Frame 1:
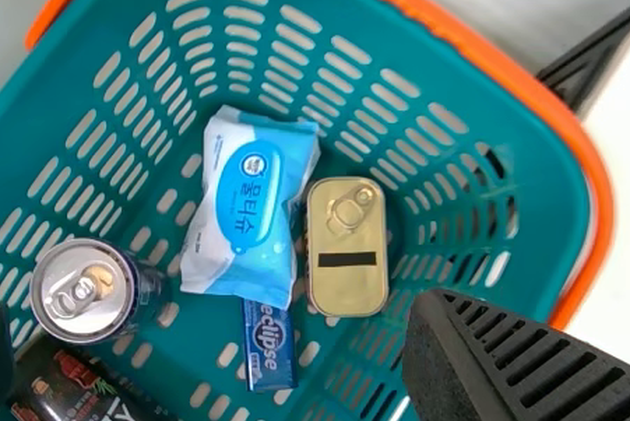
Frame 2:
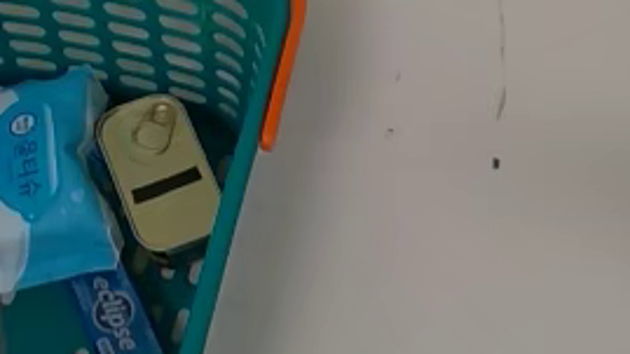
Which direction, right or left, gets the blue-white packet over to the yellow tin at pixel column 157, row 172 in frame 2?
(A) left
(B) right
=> B
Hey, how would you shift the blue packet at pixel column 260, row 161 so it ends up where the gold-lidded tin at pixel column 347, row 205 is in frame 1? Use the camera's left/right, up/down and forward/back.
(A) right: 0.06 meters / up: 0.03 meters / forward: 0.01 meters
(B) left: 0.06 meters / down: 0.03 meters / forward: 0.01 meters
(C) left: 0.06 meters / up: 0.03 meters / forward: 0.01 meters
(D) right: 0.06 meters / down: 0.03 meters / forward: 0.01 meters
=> D
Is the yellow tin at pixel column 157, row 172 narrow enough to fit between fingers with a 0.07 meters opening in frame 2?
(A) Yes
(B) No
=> A
